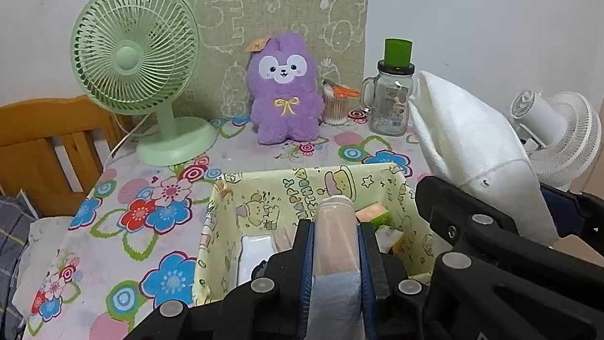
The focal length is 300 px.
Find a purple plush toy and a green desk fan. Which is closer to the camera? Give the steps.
Purple plush toy: at (287, 107), depth ≈ 52.7 cm
Green desk fan: at (134, 37), depth ≈ 32.4 cm
Depths: 32.4 < 52.7
Closer: green desk fan
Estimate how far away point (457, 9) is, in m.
0.620
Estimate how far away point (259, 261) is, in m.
0.311
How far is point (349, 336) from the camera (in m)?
0.088
